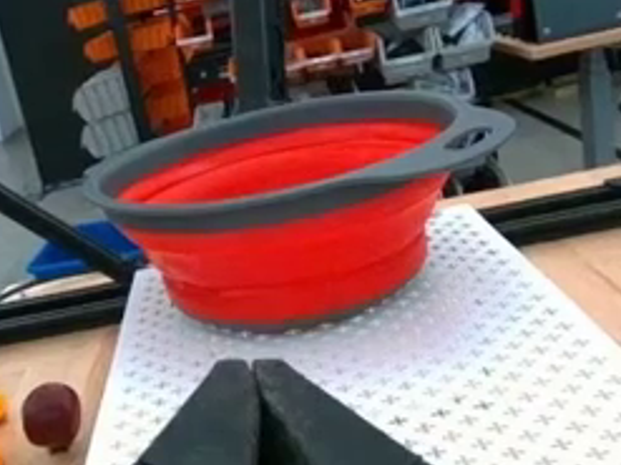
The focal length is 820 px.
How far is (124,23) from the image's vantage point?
2.87m

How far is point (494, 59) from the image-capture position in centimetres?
262.6

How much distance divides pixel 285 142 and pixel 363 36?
6.785 ft

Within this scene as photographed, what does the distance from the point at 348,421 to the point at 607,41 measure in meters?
2.52

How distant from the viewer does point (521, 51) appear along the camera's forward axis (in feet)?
8.08

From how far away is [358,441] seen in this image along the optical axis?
0.08 meters

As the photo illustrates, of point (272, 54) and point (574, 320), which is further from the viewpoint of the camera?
point (272, 54)

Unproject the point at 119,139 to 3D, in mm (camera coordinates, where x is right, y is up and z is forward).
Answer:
(-737, 358, 3058)

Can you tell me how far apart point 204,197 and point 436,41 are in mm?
2082

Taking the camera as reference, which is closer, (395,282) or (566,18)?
(395,282)

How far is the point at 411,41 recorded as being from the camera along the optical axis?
251.1cm

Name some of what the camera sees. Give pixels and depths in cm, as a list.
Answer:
- red bowl (305,212): 34.7 cm

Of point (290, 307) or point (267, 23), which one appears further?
point (267, 23)

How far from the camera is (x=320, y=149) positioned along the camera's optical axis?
51.4 cm

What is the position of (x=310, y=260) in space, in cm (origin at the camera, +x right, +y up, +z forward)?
(-0.1, -1.3, 36.9)

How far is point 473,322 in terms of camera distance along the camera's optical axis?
1.245 feet

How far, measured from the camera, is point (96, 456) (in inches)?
12.51

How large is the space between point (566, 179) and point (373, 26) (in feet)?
5.38
